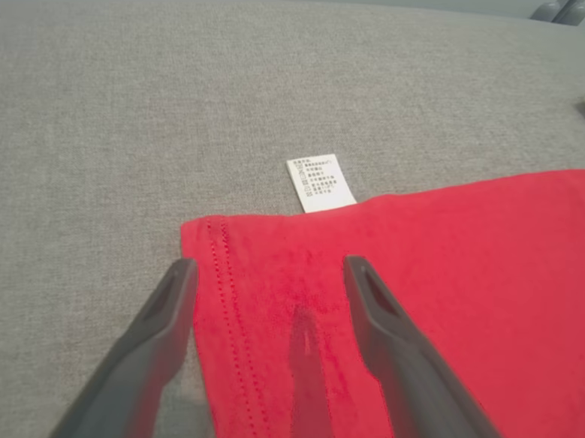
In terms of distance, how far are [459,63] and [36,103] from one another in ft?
0.900

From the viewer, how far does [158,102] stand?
0.187 metres

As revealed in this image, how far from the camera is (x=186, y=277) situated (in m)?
0.094

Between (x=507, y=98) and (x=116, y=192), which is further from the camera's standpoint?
(x=507, y=98)

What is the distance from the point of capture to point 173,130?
0.180m

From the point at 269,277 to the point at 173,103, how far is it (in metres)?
0.106

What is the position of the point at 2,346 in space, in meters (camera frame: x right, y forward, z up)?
(-0.099, 0.116, -0.043)

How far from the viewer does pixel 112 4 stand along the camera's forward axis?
223mm

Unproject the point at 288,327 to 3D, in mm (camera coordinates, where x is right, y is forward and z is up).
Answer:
(-1, 141, -42)

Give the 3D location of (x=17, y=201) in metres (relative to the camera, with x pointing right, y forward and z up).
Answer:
(-0.111, 0.143, 0.007)

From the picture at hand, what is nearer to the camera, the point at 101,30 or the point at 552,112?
the point at 101,30

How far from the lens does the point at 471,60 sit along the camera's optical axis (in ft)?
0.938

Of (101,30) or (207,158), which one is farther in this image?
(101,30)

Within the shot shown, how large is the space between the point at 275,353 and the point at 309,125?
123 mm

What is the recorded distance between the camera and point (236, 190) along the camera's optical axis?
6.71 inches

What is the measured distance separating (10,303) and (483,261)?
198 mm

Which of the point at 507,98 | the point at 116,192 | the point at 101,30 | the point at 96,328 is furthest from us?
the point at 507,98

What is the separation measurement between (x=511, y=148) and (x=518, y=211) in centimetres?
6.1

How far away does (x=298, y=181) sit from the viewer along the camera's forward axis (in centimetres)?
18.1

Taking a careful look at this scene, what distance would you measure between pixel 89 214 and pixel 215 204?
0.052 metres

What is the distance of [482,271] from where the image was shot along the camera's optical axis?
0.172 m

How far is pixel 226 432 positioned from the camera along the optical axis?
0.387ft

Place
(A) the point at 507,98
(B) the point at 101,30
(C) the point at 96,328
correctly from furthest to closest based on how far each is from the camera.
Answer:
(A) the point at 507,98 → (B) the point at 101,30 → (C) the point at 96,328
